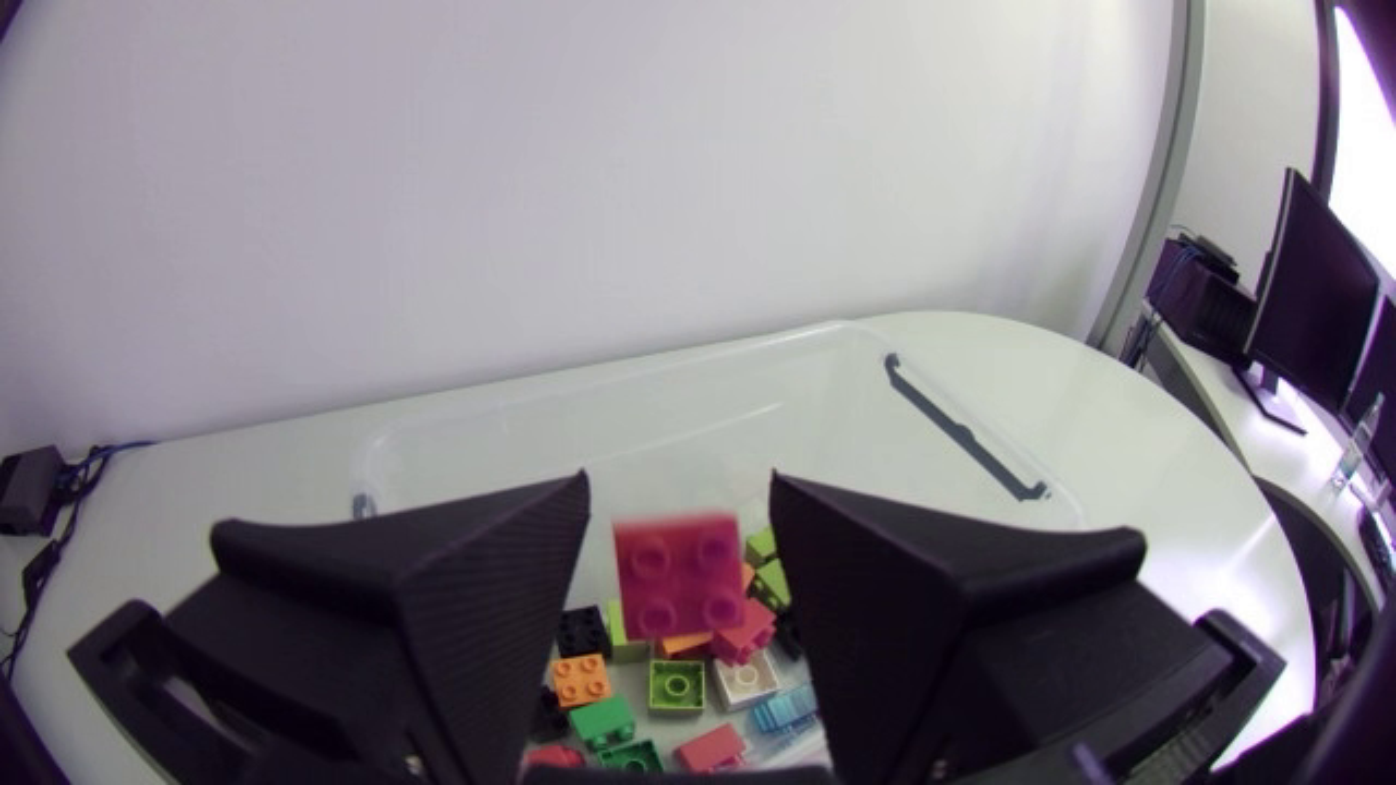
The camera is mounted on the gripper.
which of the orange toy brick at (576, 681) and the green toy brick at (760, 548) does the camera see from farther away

The green toy brick.

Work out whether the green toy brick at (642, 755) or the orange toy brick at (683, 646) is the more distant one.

The orange toy brick.

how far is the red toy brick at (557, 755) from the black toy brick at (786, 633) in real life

Roughly 6.2 inches.

